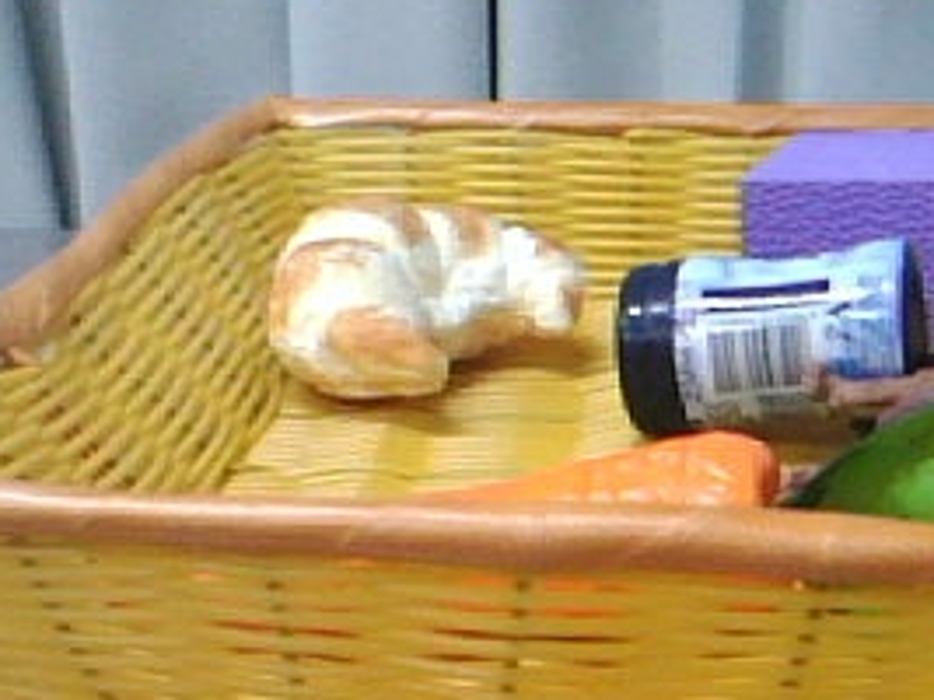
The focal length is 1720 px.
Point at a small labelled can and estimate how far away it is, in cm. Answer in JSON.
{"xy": [729, 344], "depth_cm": 45.3}
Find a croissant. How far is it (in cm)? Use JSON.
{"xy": [393, 292], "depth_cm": 49.0}
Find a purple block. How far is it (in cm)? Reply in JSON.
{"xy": [830, 190], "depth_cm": 49.5}
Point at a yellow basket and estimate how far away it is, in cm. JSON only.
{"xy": [145, 554], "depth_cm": 26.0}
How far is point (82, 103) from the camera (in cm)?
75.8
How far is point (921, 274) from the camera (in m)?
0.453
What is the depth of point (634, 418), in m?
0.472
